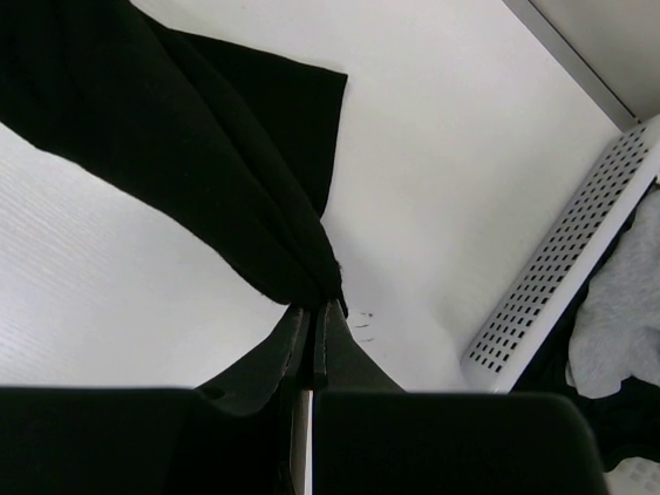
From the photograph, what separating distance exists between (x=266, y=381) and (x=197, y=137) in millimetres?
244

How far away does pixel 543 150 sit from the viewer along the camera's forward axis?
423 millimetres

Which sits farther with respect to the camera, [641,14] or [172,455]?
[641,14]

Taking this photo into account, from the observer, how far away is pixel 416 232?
40.1cm

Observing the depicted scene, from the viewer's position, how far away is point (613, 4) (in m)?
0.37

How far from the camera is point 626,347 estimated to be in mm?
374

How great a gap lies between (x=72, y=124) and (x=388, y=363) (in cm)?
30.9

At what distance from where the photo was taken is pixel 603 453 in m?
0.43

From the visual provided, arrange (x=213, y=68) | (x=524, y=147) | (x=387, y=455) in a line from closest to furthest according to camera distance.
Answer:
(x=387, y=455) < (x=213, y=68) < (x=524, y=147)

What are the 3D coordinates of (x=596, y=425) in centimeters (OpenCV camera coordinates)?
(24.7, 16.5, 42.0)

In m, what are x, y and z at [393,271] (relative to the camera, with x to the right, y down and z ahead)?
(0.055, 0.021, 0.399)

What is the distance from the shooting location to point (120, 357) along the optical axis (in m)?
0.35

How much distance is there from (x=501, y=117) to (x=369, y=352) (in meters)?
0.24

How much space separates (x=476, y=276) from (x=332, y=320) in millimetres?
330

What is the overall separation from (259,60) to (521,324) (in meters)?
0.28

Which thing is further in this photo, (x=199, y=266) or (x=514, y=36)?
(x=514, y=36)

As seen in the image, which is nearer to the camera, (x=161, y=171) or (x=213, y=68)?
(x=161, y=171)

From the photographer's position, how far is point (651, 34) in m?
0.38

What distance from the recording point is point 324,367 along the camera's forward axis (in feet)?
0.29

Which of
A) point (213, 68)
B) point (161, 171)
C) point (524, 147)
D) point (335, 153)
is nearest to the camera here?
point (161, 171)

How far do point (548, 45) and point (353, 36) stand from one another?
190 mm

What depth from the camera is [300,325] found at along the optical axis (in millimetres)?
115

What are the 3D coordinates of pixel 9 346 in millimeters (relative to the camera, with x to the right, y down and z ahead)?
(-230, 71, 329)
